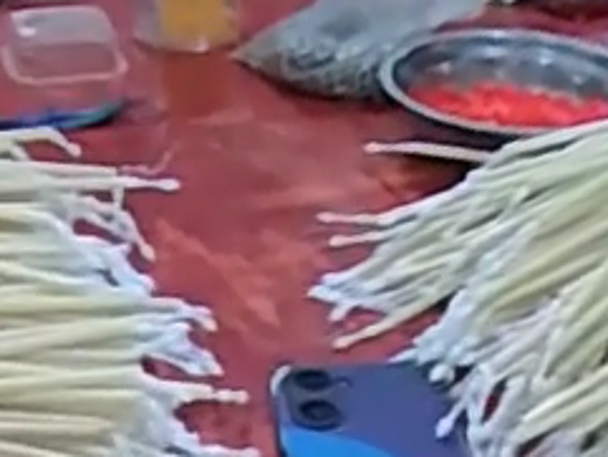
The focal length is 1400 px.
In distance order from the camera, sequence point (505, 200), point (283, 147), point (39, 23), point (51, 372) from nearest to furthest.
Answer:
point (51, 372)
point (505, 200)
point (283, 147)
point (39, 23)

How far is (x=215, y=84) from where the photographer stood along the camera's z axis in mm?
1004

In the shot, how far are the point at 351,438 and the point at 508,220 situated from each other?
0.467 ft

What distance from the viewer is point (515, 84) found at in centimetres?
94.4

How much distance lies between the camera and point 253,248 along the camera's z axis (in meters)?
0.766

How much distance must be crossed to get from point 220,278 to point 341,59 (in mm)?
272

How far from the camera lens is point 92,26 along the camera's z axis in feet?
3.372

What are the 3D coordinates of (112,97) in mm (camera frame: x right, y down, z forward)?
(-127, -87, 936)

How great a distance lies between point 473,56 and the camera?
0.947 metres

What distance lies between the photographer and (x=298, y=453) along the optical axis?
57.0cm

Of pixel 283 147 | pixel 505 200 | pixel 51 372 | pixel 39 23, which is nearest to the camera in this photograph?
pixel 51 372

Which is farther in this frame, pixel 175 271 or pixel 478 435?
pixel 175 271

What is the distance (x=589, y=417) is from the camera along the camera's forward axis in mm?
581

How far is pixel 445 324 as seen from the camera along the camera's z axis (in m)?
0.629

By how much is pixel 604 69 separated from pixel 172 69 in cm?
31.3

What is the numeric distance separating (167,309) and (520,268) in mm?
163

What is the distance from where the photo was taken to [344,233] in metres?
0.762

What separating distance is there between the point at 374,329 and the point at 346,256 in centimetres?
7.4

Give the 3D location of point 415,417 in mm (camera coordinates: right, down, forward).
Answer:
(48, 82, 600)

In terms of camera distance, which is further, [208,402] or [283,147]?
[283,147]

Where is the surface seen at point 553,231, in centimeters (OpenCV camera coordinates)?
(11.6, 0.1, 64.7)

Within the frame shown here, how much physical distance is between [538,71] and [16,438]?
1.734ft
